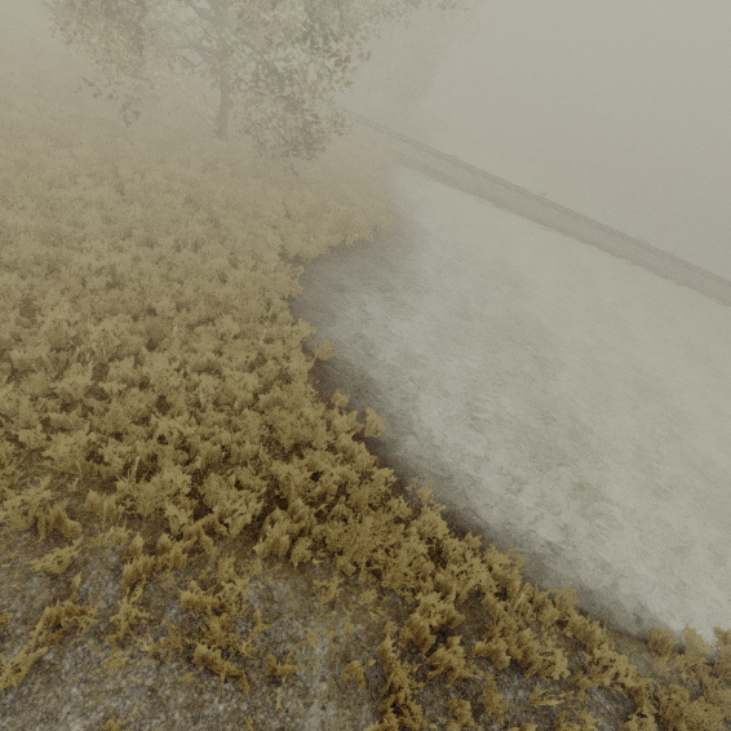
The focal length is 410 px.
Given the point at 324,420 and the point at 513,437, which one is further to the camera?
the point at 513,437

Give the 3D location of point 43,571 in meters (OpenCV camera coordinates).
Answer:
(-3.57, 2.29, 4.76)

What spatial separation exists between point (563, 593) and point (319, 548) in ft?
12.9

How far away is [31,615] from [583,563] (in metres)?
8.33

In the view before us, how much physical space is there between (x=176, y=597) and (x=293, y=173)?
1507cm

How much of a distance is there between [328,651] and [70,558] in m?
3.10

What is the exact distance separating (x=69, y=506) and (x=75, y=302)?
446 centimetres

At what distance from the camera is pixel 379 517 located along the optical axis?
250 inches

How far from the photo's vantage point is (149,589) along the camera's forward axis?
4.94 metres

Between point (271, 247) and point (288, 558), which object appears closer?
point (288, 558)

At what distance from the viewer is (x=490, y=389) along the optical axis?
437 inches

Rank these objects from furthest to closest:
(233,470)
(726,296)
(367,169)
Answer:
1. (726,296)
2. (367,169)
3. (233,470)

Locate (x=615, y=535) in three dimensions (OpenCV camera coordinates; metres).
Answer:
(5.36, 3.63, 8.64)

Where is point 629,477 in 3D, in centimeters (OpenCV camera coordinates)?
(686, 289, 1044)

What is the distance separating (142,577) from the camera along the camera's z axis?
488 cm

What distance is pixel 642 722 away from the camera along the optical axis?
540cm

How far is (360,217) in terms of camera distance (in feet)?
49.5

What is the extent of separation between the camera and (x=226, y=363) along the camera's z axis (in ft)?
25.6

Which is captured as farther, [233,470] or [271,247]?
[271,247]

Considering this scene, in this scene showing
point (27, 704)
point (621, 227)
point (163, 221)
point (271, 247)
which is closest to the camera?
point (27, 704)

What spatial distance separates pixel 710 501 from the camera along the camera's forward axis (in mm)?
10912

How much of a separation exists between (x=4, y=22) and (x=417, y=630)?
28.3 meters

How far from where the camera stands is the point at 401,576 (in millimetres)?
5808
